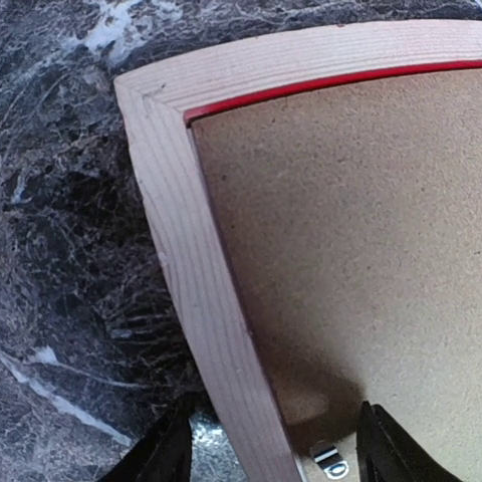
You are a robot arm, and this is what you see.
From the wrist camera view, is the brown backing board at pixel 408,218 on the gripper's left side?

No

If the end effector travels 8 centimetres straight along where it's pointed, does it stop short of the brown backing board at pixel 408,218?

No

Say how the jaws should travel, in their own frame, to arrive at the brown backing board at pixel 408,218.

Right: 4.1 centimetres; up: 5.3 centimetres; forward: 3.3 centimetres

